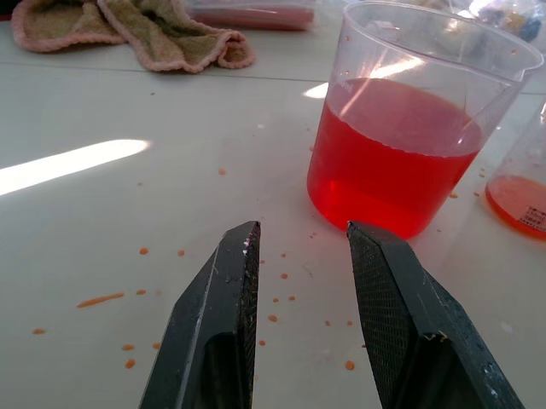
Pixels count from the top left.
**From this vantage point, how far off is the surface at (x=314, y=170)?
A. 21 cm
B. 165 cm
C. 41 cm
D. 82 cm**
A.

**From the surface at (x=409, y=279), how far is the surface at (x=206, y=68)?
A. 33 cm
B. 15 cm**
A.

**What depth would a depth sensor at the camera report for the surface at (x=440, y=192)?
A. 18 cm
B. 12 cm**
A.

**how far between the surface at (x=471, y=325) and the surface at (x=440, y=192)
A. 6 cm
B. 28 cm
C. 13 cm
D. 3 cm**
C.

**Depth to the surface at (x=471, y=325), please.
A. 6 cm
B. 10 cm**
A.

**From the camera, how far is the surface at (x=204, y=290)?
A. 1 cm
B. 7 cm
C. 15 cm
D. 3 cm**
B.

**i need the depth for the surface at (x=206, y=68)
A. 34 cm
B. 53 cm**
A.

